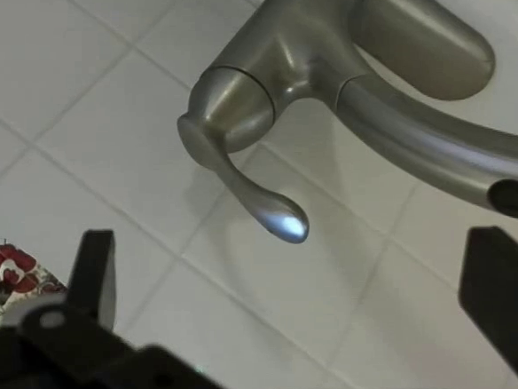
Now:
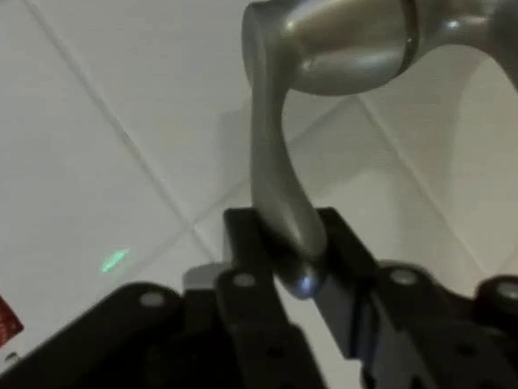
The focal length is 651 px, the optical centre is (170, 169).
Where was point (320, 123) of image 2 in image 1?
[244, 167]
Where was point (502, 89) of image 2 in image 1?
hidden
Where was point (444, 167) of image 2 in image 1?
[336, 171]
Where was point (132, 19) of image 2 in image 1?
[106, 139]
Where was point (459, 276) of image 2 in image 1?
[367, 238]
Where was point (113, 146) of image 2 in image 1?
[118, 220]
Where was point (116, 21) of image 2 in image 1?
[96, 143]
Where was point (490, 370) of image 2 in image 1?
on the gripper
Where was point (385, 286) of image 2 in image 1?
on the gripper
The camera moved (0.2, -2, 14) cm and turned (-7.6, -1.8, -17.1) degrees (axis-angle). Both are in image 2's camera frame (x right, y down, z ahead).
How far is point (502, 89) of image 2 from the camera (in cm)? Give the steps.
Same point in image 1: hidden, so can't triangulate
Depth by eye ~ 33.9 cm
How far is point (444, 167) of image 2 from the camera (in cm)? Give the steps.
Same point in image 1: (336, 171)
Lens distortion: small
Without the rotation = (336, 171) rotated by (7.6, 1.8, 17.1) degrees = (363, 138)
Disparity in x = 363 - 444 = -81 px
Pixels from centre = 363 - 170 = 193 px
Depth = (focal length * move right - pixels from centre * move ahead) / disparity = (651 * 0.2 - 193 * 14) / (-81) = (130.2 - 2702) / (-81) = -2571.8 / (-81) = 31.8 cm
